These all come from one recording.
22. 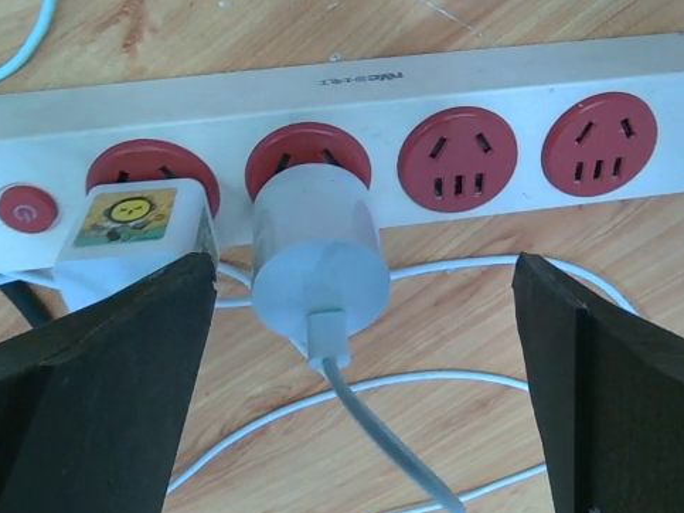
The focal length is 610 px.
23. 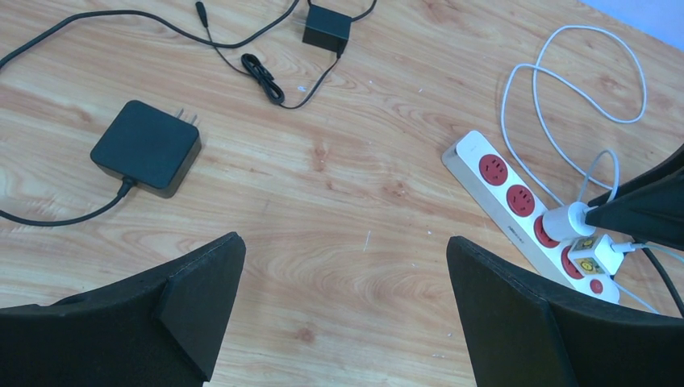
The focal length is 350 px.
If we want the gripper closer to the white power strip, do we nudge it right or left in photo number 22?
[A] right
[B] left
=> [B] left
